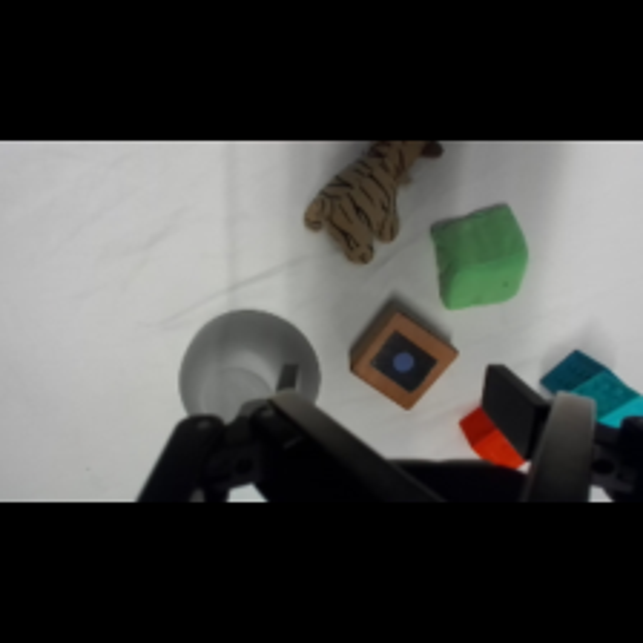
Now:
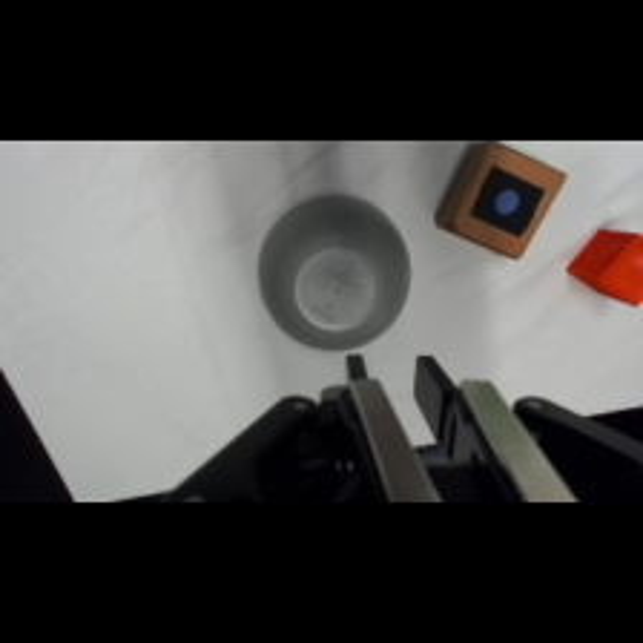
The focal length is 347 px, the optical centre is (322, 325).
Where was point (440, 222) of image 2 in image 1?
[349, 360]
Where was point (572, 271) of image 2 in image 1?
[462, 426]
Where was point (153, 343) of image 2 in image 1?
[81, 392]
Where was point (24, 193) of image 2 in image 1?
out of view
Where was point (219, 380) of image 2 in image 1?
[133, 438]
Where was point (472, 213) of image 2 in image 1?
[372, 363]
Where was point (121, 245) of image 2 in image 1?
[73, 306]
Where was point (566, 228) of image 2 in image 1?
[463, 388]
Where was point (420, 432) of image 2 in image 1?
hidden
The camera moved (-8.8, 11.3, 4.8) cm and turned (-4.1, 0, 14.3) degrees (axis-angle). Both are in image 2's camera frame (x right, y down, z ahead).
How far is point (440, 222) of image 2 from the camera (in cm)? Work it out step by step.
In image 1: (349, 360)
Lens distortion: small
Without the rotation = (349, 360) rotated by (4.1, 0, -14.3) degrees = (354, 328)
Parallax in y = 328 - 222 = 106 px
Pixels from centre = 328 - 325 = 3 px
Depth = (focal length · move down - pixels from centre · move ahead) / parallax = (347 · 11.3 - 3 · 4.8) / 106 = (3921.1 - 14.4) / 106 = 3906.7 / 106 = 36.9 cm
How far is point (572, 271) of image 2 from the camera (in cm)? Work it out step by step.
In image 1: (462, 426)
Lens distortion: small
Without the rotation = (462, 426) rotated by (4.1, 0, -14.3) degrees = (477, 363)
Parallax in x = 477 - 572 = -95 px
Pixels from centre = 477 - 322 = 155 px
Depth = (focal length · move right - pixels from centre · move ahead) / parallax = (347 · (-8.8) - 155 · 4.8) / (-95) = (-3053.6 - 744) / (-95) = -3797.6 / (-95) = 40.0 cm
